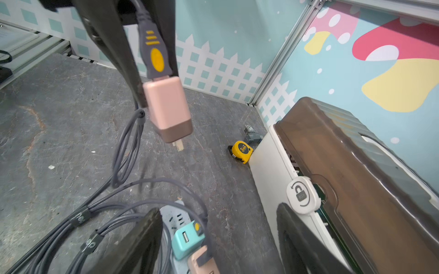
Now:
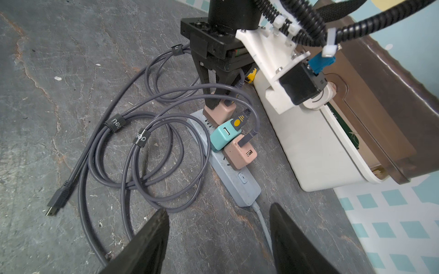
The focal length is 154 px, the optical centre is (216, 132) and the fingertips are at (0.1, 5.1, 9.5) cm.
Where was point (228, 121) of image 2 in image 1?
[190, 224]
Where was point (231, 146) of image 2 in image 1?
[190, 262]
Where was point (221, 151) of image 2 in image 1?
[184, 260]
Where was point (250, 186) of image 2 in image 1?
out of view
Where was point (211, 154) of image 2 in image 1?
[173, 263]
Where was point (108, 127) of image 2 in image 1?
[69, 222]
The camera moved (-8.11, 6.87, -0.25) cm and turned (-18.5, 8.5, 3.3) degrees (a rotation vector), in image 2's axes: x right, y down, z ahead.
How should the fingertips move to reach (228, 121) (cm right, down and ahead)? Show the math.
In image 1: (190, 224)
Lens distortion: small
With the camera's turn undone = (190, 224) rotated by (18.5, -8.5, -3.3) degrees = (174, 169)
Parallax in x = 174 - 228 = -54 px
Pixels from centre = 174 - 216 = -42 px
Depth = (focal length × move right - pixels from centre × move ahead) / parallax = (154 × (-8.11) - (-42) × (-0.25)) / (-54) = (-1248.94 - 10.5) / (-54) = -1259.44 / (-54) = 23.3 cm
Right of the camera = (x - centre x) × depth / focal length = (228 - 216) × 23.3 / 154 = 1.8 cm
Down from the camera = (y - centre y) × depth / focal length = (121 - 132) × 23.3 / 154 = -1.7 cm
Offset = (right, down, depth) - fingertips = (1.8, -1.7, 23.3) - (0.1, 5.1, 9.5) = (1.7, -6.8, 13.8) cm
Between the fingers? no
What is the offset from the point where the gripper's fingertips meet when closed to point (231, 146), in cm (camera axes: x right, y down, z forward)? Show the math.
In image 1: (190, 262)
Lens distortion: small
With the camera's turn undone = (190, 262) rotated by (18.5, -8.5, -3.3) degrees = (178, 197)
Parallax in x = 178 - 231 = -53 px
Pixels from centre = 178 - 216 = -38 px
Depth = (focal length × move right - pixels from centre × move ahead) / parallax = (154 × (-8.11) - (-38) × (-0.25)) / (-53) = (-1248.94 - 9.5) / (-53) = -1258.44 / (-53) = 23.7 cm
Right of the camera ≈ 2.4 cm
Down from the camera ≈ 2.0 cm
Offset = (right, down, depth) - fingertips = (2.4, 2.0, 23.7) - (0.1, 5.1, 9.5) = (2.3, -3.1, 14.2) cm
Between the fingers? no
